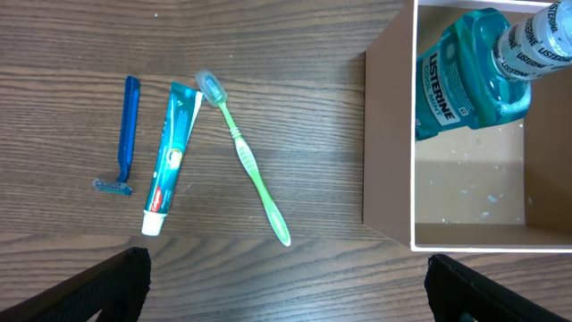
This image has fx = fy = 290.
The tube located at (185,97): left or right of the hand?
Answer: left
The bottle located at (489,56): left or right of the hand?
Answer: right
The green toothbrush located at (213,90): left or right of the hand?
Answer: left
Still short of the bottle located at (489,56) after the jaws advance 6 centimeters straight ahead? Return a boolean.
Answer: true
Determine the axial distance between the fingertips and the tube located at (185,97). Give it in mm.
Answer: About 205 millimeters along the axis.
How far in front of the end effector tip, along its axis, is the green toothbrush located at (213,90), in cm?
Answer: About 20.6 centimeters.
